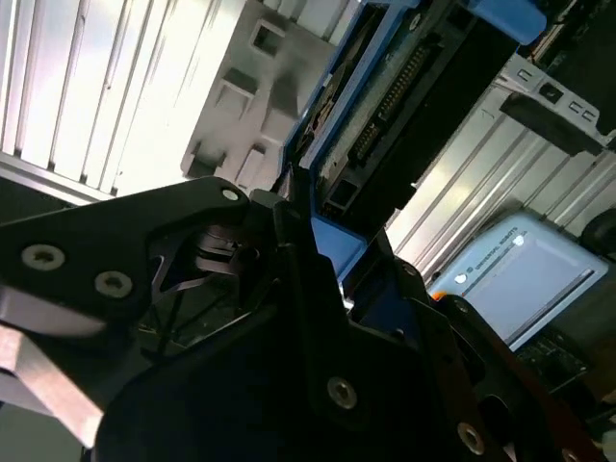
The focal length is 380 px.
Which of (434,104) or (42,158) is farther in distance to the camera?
(42,158)

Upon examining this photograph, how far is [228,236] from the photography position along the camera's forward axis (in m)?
0.109

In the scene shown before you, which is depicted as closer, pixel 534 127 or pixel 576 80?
pixel 534 127

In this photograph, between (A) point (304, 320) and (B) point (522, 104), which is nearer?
(A) point (304, 320)

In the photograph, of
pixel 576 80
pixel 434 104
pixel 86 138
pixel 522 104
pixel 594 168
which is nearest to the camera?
pixel 434 104

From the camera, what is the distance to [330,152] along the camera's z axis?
14.9cm

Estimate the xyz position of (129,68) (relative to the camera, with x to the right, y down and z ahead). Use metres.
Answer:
(-0.199, -0.179, 0.425)

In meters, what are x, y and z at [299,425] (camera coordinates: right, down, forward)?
(-0.001, 0.033, 0.064)

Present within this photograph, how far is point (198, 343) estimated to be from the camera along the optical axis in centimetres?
7.3

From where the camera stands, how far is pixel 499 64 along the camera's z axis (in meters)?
0.107

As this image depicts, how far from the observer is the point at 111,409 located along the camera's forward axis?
0.056 m

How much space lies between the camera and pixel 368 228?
0.134 metres

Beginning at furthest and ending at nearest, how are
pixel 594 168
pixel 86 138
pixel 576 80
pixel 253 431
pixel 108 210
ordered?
pixel 594 168 > pixel 86 138 > pixel 576 80 > pixel 108 210 > pixel 253 431

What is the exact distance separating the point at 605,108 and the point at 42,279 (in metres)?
0.422

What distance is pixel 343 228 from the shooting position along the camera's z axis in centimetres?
13.0

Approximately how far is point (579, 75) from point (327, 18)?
0.267 meters

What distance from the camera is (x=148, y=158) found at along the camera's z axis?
0.484 meters

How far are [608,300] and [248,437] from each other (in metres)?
2.250

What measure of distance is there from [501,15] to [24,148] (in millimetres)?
548

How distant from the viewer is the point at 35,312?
0.063m

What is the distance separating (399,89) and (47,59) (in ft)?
1.500

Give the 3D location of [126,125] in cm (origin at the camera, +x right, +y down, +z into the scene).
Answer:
(-21.8, -12.5, 45.9)

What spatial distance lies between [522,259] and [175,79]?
0.526 meters
